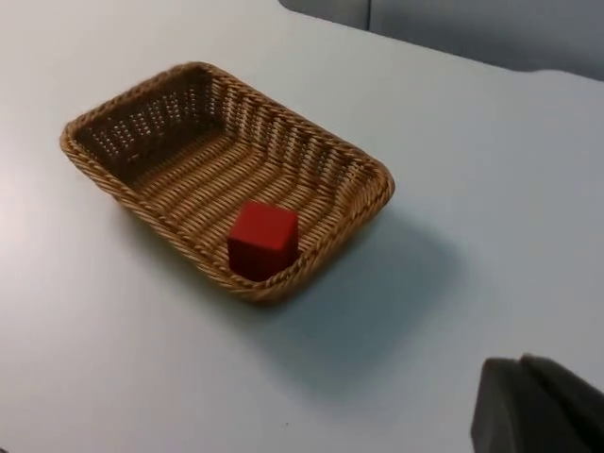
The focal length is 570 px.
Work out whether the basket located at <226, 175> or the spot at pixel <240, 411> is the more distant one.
The basket located at <226, 175> is more distant.
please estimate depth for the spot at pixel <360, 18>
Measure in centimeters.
Close to 87.5 centimeters.
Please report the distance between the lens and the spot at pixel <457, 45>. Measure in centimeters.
Maybe 82.6 centimeters.
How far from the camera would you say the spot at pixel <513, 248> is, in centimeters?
The camera is 55.4 centimeters from the spot at pixel <513, 248>.
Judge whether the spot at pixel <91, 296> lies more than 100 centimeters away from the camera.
no
